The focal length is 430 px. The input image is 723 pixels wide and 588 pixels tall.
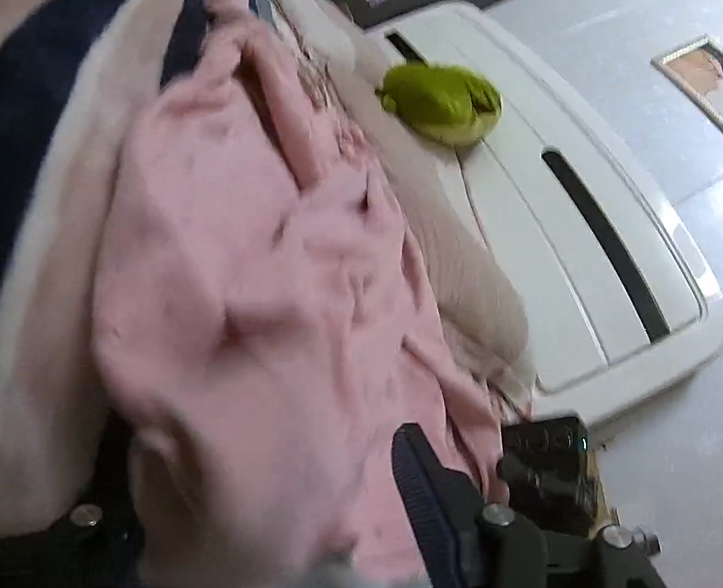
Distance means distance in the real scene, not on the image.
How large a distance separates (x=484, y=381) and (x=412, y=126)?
56.3 cm

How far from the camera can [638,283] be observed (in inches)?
30.85

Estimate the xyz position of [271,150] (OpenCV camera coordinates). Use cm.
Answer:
(-5.3, -8.8, 24.8)

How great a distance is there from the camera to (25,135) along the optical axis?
0.087 meters

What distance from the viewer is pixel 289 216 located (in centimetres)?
22.2

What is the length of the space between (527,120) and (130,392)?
119.5cm

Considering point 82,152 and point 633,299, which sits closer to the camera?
point 82,152

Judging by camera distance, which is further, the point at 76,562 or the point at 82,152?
the point at 82,152

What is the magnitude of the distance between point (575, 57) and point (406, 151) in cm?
106.0

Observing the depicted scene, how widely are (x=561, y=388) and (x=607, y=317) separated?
0.587ft

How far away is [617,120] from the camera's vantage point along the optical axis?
3.530 ft

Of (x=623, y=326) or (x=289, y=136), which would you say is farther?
(x=623, y=326)

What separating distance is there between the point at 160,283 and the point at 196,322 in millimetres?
15

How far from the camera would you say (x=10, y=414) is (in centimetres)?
7.0

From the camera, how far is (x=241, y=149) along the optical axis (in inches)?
8.14

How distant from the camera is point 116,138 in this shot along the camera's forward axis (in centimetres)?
12.9

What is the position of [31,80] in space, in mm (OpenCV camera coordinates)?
(-102, -73, 95)

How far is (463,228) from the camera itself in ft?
1.918

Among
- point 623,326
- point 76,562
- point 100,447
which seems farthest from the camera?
point 623,326

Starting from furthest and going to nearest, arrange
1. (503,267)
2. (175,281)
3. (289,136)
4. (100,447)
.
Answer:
(503,267), (289,136), (175,281), (100,447)

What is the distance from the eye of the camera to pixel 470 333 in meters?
0.511

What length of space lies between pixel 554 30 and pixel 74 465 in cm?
183.1

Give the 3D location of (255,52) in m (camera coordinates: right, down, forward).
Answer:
(-0.065, -0.165, 0.251)
